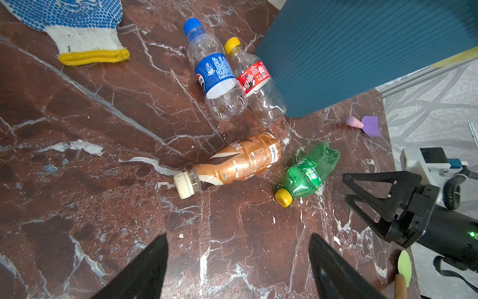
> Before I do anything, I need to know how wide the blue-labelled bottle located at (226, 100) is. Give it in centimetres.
5.3 cm
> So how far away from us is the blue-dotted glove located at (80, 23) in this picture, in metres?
0.219 m
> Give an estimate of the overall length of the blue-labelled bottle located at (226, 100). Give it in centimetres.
16.0 cm
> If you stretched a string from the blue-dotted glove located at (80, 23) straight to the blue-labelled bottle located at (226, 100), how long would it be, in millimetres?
211 mm
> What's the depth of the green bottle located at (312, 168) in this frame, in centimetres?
31.4 cm
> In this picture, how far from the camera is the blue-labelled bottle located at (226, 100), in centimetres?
25.2 cm
